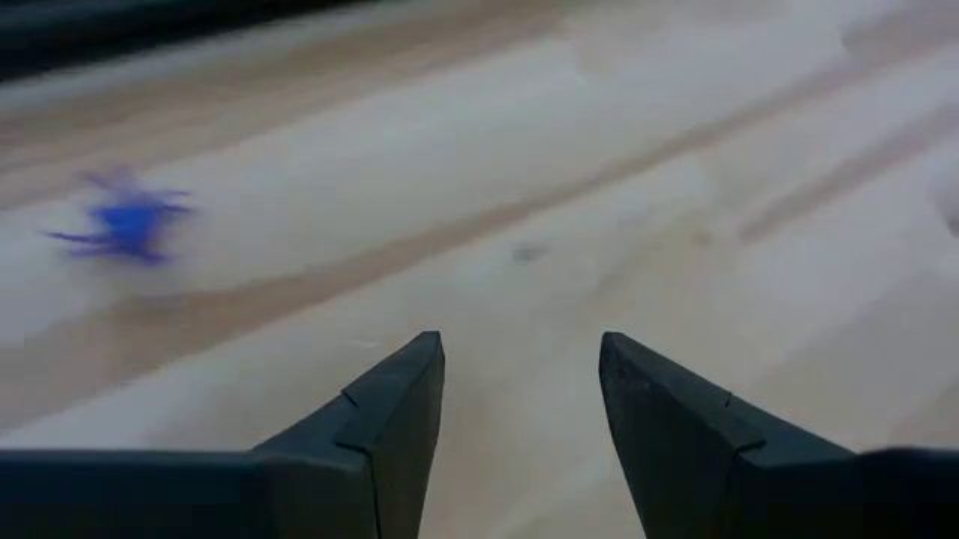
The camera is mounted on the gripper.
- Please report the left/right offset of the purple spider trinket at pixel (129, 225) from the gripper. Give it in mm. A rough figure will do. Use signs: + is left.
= 113
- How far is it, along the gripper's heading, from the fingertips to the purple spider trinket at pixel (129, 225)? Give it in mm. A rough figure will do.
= 39
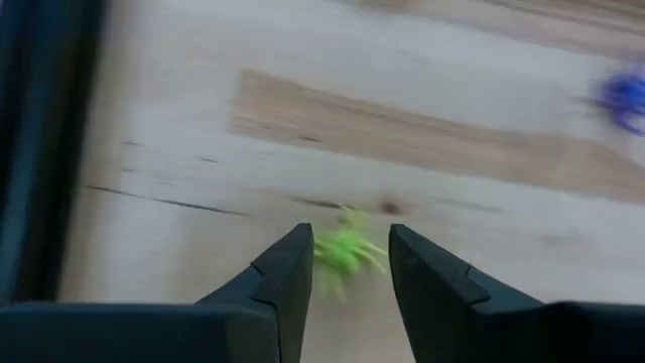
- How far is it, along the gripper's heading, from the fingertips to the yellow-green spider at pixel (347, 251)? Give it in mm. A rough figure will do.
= 12
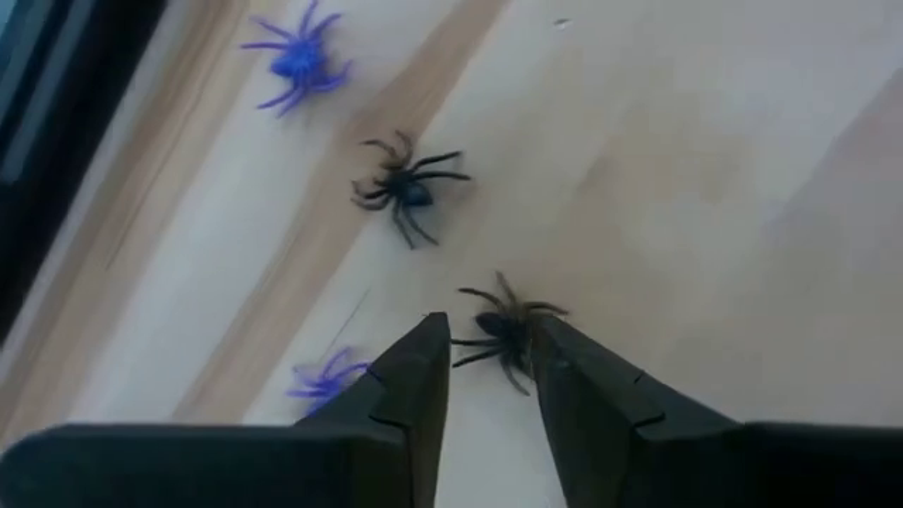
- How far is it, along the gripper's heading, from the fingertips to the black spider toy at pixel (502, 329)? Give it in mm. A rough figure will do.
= 16
